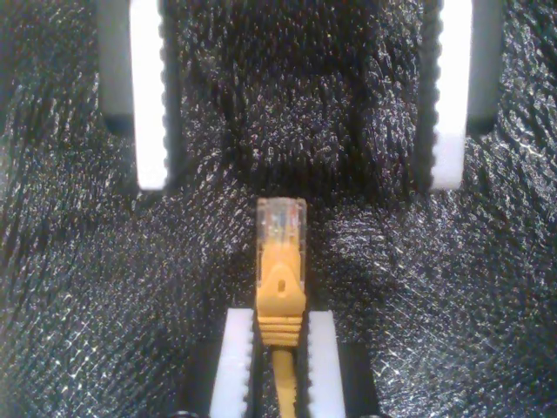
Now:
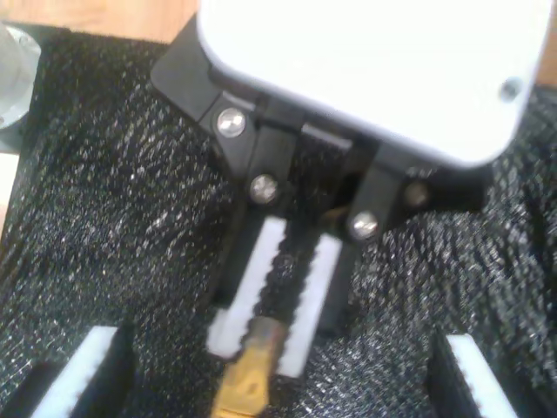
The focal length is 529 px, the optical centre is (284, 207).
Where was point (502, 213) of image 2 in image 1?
[521, 77]
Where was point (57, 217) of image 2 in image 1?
[44, 186]
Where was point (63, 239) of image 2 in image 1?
[55, 208]
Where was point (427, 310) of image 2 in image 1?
[454, 202]
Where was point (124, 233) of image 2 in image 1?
[115, 189]
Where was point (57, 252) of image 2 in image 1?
[53, 223]
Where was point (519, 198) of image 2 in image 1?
[538, 56]
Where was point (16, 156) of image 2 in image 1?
out of view
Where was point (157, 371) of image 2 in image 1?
[179, 321]
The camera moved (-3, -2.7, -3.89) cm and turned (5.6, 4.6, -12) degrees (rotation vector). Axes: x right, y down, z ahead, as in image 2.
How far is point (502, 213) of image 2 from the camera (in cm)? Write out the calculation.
Same point in image 1: (521, 77)
Lens distortion: small
Corrected for the turn = (521, 77) rotated by (-5.6, -4.6, 12) degrees = (484, 179)
Shift in y = 179 − 213 = -34 px
Pixels from centre = 179 − 207 = -28 px
Depth = (focal length × move down − pixels from centre × move ahead) ÷ shift = (529 × (-2.7) − (-28) × (-3.89)) ÷ (-34) = (-1428.3 − 108.92) ÷ (-34) = -1537.22 ÷ (-34) = 45.2 cm
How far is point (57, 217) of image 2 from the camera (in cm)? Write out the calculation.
Same point in image 1: (44, 186)
Lens distortion: small
Corrected for the turn = (44, 186) rotated by (-5.6, -4.6, 12) degrees = (-3, 182)
Shift in x = -3 − 57 = -60 px
Pixels from centre = -3 − 284 = -287 px
Depth = (focal length × move right − pixels from centre × move ahead) ÷ shift = (529 × (-3) − (-287) × (-3.89)) ÷ (-60) = (-1587 − 1116.43) ÷ (-60) = -2703.43 ÷ (-60) = 45.1 cm
